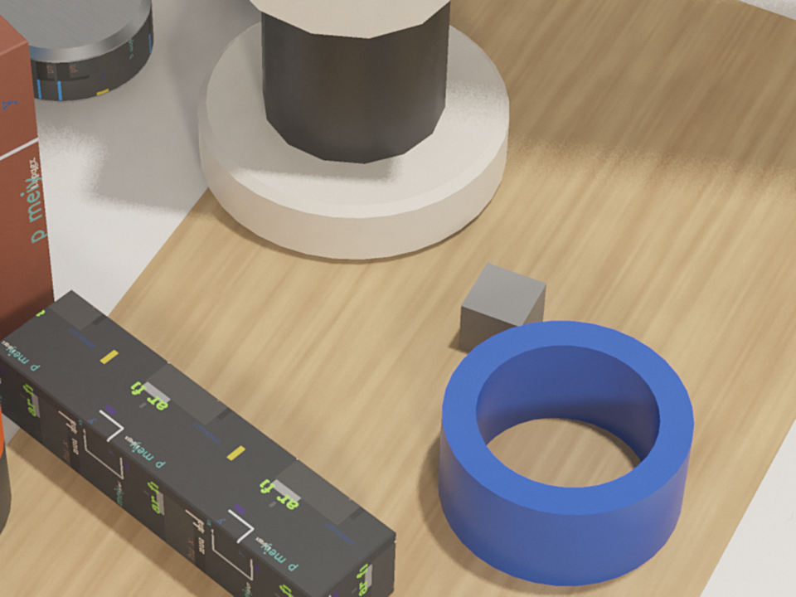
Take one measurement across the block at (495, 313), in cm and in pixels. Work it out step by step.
Real size: about 2.9 cm
Opposite edges: (462, 301), (525, 324)
Apparent size = sqrt((525 - 462)^2 + (324 - 301)^2) = 67 px
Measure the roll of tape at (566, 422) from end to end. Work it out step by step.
Real size: about 11.4 cm
Opposite edges: (544, 584), (581, 322)
Apparent size = sqrt((581 - 544)^2 + (584 - 322)^2) = 265 px
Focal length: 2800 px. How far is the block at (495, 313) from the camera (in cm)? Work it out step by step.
Depth = focal length * real size / apparent size = 2800 * 2.9 / 67 = 121.2 cm
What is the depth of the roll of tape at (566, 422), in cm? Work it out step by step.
Depth = focal length * real size / apparent size = 2800 * 11.4 / 265 = 120.5 cm
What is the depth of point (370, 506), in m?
1.177
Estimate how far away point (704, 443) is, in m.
1.204
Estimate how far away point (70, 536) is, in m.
1.163
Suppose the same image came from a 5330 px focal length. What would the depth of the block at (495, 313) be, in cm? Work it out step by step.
Depth = focal length * real size / apparent size = 5330 * 2.9 / 67 = 230.7 cm
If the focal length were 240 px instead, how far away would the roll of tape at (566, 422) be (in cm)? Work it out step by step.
Depth = focal length * real size / apparent size = 240 * 11.4 / 265 = 10.3 cm
